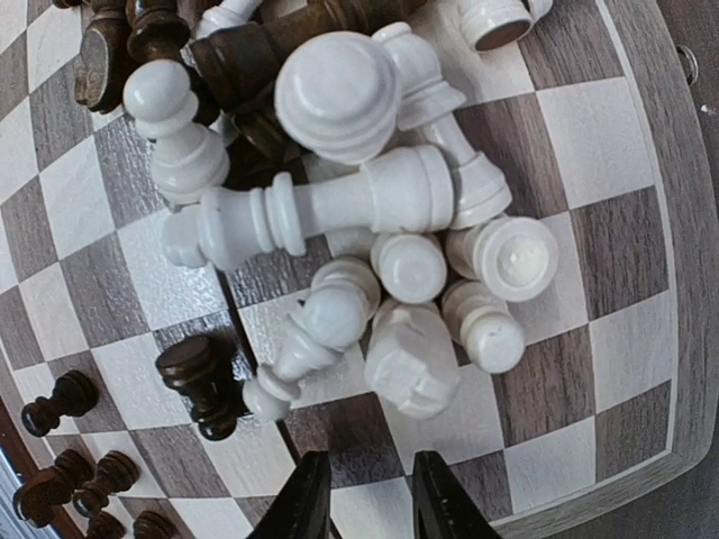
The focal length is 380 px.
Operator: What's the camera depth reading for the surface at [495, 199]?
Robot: About 7.0 cm from the camera.
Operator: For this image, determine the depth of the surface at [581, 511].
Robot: 10.0 cm or so.
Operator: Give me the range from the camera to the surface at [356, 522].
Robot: 10.4 cm or so.
